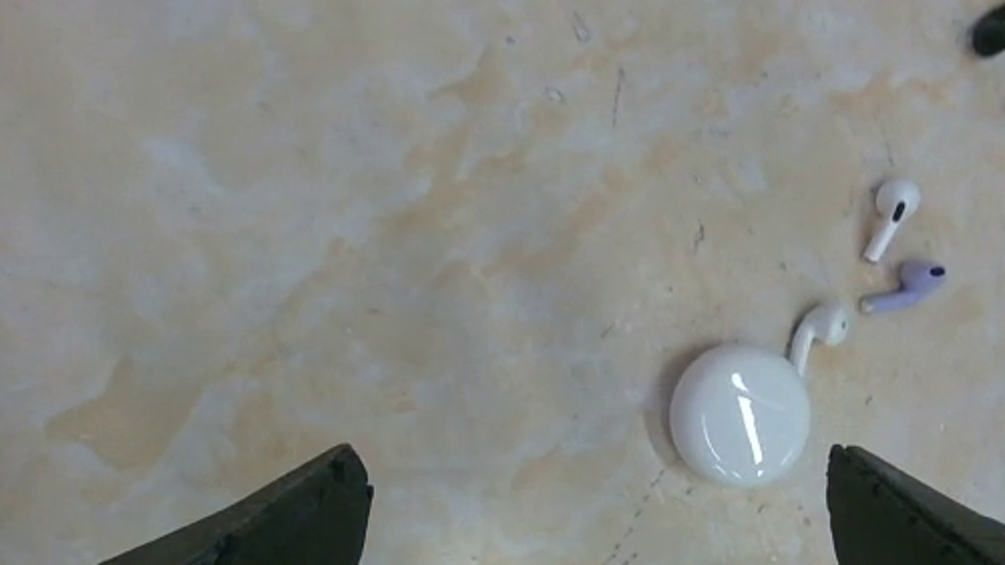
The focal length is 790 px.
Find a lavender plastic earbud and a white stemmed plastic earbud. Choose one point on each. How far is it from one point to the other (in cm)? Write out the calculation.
Lavender plastic earbud: pixel (919, 276), depth ~ 28.7 cm
White stemmed plastic earbud: pixel (827, 324), depth ~ 27.8 cm
Offset across the image ~ 4.1 cm
Depth offset = 28.7 - 27.8 = 0.9 cm
Total distance = sqrt(offset across the image**2 + depth offset**2) = sqrt(4.1**2 + 0.9**2) = 4.2 cm
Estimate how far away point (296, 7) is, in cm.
24.1
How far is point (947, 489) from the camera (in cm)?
30.5
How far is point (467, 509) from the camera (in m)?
0.257
